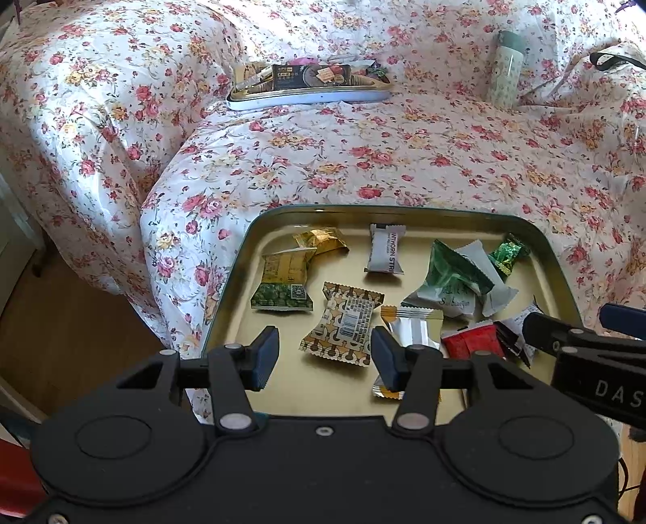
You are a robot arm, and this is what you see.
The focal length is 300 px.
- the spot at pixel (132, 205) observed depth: 14 inches
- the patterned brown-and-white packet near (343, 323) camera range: 9 inches
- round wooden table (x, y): not in this picture
